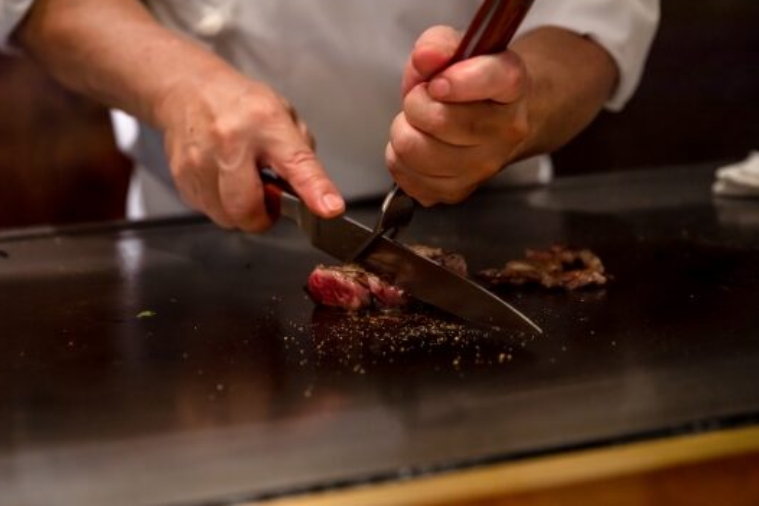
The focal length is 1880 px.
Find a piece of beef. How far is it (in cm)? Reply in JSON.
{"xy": [368, 283], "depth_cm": 122.6}
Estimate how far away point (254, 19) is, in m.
1.536
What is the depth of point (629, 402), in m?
1.028
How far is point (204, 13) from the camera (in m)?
1.542
